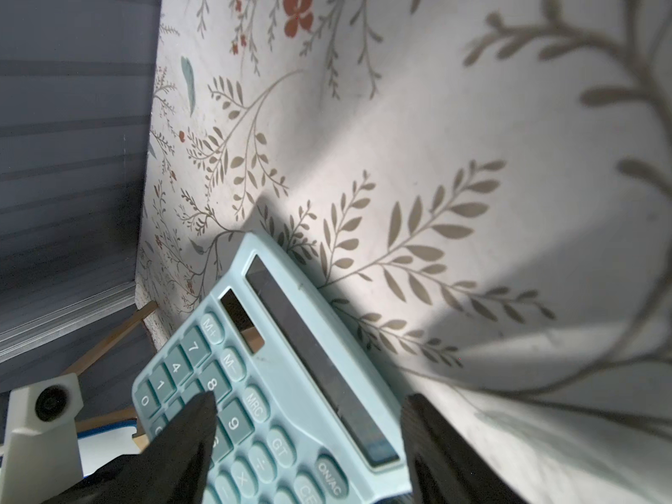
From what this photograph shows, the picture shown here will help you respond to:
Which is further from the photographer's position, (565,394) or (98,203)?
(98,203)

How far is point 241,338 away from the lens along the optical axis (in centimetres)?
14.3

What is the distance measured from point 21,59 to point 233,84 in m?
0.14

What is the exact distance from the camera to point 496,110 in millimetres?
66

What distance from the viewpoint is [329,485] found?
0.417ft

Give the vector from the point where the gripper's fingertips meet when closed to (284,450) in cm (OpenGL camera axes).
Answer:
(-1.7, -4.0, -4.0)

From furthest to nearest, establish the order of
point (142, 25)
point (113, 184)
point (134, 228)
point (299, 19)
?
point (134, 228) > point (113, 184) > point (142, 25) > point (299, 19)

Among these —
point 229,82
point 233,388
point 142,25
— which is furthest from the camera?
point 142,25

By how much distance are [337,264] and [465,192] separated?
56 millimetres

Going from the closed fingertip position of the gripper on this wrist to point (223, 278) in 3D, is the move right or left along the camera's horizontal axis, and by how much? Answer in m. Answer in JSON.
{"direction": "left", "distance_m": 0.052}

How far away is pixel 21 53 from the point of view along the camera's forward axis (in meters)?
0.14

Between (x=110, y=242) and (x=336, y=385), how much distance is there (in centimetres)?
48.2

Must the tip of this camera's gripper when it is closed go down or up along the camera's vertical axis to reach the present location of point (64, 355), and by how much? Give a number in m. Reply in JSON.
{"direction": "down", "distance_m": 0.172}

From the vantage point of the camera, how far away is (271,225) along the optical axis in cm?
13.9

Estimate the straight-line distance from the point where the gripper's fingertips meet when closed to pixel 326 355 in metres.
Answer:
0.03

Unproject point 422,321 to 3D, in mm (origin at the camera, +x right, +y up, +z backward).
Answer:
(28, -21, -98)

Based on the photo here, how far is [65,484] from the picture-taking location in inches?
6.91

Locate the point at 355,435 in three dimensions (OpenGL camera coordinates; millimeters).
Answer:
(7, -73, -122)

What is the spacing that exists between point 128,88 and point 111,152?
0.08 metres

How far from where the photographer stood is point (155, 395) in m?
0.17

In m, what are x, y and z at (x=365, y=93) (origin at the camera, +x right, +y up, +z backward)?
(0.008, 0.044, -0.084)

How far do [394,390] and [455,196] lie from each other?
0.258 ft

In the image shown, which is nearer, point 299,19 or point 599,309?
point 599,309

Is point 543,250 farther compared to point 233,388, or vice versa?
point 233,388

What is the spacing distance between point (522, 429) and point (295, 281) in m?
0.09

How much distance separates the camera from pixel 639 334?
63 mm

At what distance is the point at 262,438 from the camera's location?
0.14m
